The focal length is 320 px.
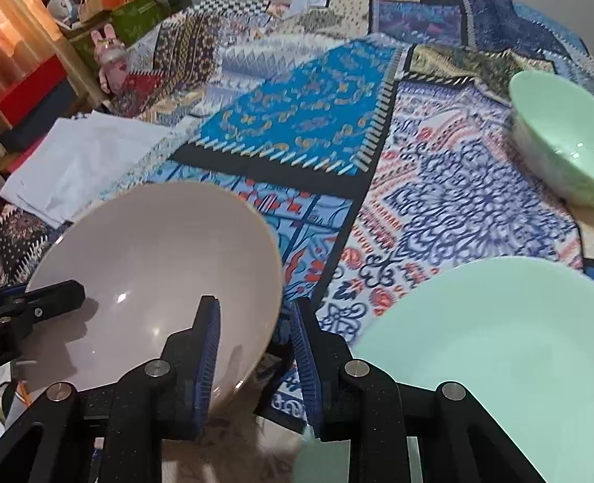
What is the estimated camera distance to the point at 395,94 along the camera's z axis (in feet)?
0.963

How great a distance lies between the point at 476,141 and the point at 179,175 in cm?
25.2

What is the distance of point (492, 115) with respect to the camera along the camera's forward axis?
240 millimetres

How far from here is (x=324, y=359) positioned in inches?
3.32

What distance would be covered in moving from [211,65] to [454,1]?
23.78 inches

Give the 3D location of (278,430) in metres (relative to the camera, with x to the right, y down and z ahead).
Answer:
(-0.006, 0.091, 0.138)

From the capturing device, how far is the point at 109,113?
743 mm

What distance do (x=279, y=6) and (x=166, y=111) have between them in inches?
17.36

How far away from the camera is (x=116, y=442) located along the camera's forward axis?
48 mm

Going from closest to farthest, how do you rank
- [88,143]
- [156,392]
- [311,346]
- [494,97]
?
1. [156,392]
2. [311,346]
3. [494,97]
4. [88,143]

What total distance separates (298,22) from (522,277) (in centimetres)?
64.4

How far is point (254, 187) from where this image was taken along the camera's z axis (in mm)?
247

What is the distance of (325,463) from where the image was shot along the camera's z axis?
10.1 centimetres

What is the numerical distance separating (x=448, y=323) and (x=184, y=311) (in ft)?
0.428

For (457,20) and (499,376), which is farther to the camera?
(457,20)

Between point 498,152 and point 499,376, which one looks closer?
point 499,376

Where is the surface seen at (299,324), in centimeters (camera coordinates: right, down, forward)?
(0.1, 2.6, 10.0)

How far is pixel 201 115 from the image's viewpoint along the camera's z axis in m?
0.453

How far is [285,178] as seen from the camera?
24.9cm

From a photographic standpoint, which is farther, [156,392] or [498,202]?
[498,202]

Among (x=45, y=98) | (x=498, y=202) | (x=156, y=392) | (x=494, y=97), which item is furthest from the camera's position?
(x=45, y=98)

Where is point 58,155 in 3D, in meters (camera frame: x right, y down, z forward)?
(-0.506, -0.185, 0.540)

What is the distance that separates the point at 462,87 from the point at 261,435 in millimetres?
338
